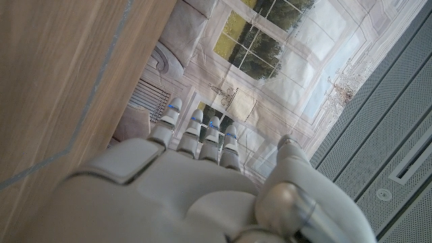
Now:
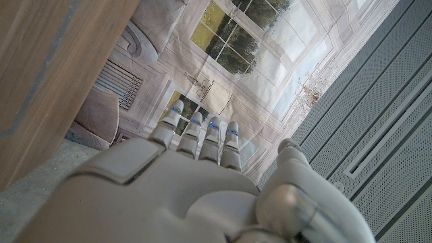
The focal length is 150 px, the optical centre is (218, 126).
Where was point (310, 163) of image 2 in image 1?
[346, 166]
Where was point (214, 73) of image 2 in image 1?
[238, 81]
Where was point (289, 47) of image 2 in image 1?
[316, 46]
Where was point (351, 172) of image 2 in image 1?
[399, 177]
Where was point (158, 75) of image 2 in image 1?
[184, 89]
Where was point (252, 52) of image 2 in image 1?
[276, 55]
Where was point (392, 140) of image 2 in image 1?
out of view
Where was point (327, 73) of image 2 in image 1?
[360, 69]
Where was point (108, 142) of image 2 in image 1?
hidden
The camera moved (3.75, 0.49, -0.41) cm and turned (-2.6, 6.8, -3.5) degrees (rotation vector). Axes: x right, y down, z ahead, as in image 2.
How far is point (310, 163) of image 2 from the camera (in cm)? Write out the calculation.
Same point in image 1: (346, 166)
Lens distortion: small
Without the rotation = (346, 166) rotated by (2.6, -6.8, 3.5) degrees = (315, 162)
Disparity in x = 315 − 310 = 5 px, too small to triangulate
Depth by eye ≈ 142.3 cm
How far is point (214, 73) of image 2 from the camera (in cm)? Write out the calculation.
Same point in image 1: (238, 81)
Lens distortion: small
Without the rotation = (238, 81) rotated by (2.6, -6.8, 3.5) degrees = (223, 75)
Disparity in x = 223 − 214 = 9 px, too small to triangulate
Depth by eye ≈ 64.6 cm
